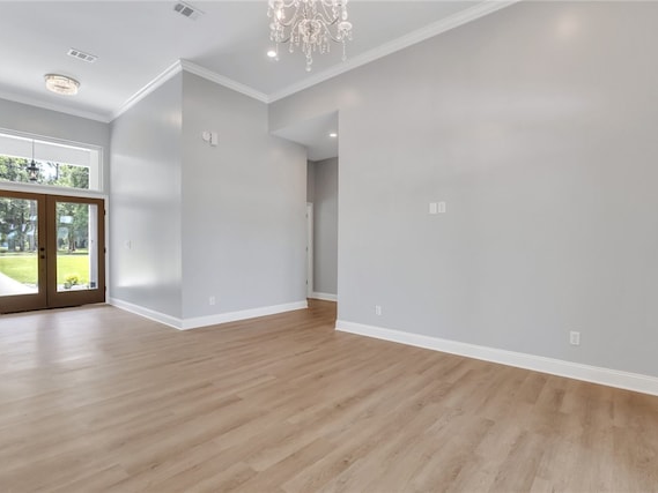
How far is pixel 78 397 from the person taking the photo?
2.48m

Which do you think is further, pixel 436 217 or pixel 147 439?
pixel 436 217

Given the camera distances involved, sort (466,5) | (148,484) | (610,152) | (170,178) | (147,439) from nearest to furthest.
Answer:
(148,484), (147,439), (610,152), (466,5), (170,178)

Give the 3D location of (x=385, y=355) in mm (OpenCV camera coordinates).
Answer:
(609, 1188, 3650)

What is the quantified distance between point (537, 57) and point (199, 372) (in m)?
4.39

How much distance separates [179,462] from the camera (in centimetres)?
176

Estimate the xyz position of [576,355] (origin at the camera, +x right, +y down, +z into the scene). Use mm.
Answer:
(2215, 978, 3091)

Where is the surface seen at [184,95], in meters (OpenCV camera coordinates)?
(-2.07, -2.16, 4.61)

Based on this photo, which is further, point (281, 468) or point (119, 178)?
point (119, 178)

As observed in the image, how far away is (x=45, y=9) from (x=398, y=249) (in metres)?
4.80

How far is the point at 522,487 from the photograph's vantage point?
1.68 meters

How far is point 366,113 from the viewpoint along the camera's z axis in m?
4.48

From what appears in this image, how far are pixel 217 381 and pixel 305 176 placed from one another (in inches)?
175

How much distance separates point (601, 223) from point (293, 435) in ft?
10.1

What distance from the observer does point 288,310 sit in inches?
237

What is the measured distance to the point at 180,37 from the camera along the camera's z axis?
3.98 meters

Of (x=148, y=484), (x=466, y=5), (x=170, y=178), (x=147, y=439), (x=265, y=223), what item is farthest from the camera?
(x=265, y=223)

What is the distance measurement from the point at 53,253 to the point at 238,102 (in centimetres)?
450

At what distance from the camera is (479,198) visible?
141 inches

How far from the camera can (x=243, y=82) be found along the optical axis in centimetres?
517

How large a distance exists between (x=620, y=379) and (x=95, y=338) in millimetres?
5550

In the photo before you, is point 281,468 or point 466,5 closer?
point 281,468

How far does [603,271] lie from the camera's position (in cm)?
299
